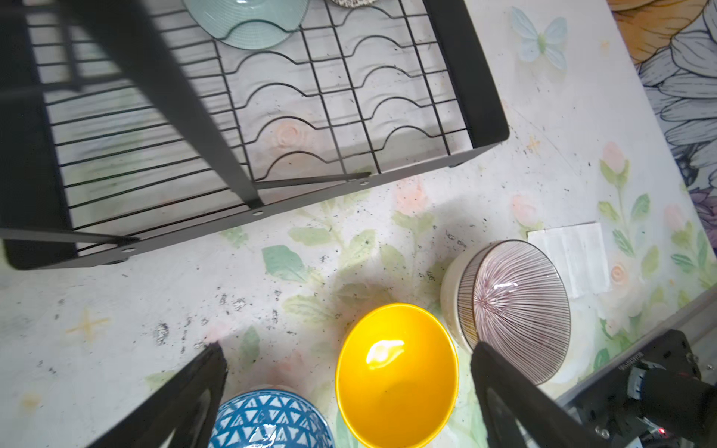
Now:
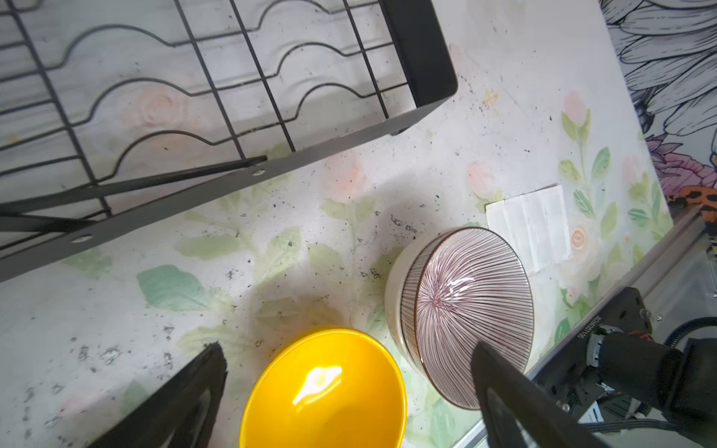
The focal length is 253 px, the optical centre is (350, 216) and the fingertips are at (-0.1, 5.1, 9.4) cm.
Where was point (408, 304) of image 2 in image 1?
[465, 298]
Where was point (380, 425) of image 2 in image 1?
[433, 399]
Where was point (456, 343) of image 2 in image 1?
[501, 340]
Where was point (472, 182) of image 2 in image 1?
[516, 211]
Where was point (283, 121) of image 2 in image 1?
[373, 150]
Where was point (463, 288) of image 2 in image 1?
[508, 294]
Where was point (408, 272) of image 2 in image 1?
[463, 272]
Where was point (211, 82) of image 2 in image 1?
[329, 121]
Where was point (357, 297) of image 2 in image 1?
[415, 293]
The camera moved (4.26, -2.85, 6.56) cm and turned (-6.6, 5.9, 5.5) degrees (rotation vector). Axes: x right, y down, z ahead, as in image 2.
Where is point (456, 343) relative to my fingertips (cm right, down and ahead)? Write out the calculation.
Match in image 1: (501, 340)
Lens distortion: small
Without the rotation = (501, 340) rotated by (6.6, -5.9, -5.5) degrees = (471, 288)
Disparity in y = 288 - 343 = -55 px
Pixels from centre = 288 - 216 = 72 px
Depth = (focal length * move down - pixels from centre * move ahead) / disparity = (253 * (-2.85) - 72 * 6.56) / (-55) = (-721.05 - 472.32) / (-55) = -1193.37 / (-55) = 21.7 cm
Right of the camera ~ 9.1 cm
Down from the camera ~ 10.2 cm
Offset = (right, down, depth) - fingertips = (9.1, 10.2, 21.7) - (-0.1, 5.1, 9.4) = (9.2, 5.1, 12.3) cm
Is that point where the fingertips would close? no
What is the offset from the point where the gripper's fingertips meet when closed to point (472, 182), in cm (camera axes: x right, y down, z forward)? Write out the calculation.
Match in image 1: (516, 211)
Lens distortion: small, but non-square pixels can throw off triangulation
Estimated depth ~ 27.9 cm
Right of the camera ~ 13.6 cm
Down from the camera ~ -3.5 cm
Offset = (right, down, depth) - fingertips = (13.6, -3.5, 27.9) - (-0.1, 5.1, 9.4) = (13.7, -8.6, 18.5) cm
Is that point where the fingertips would close? no
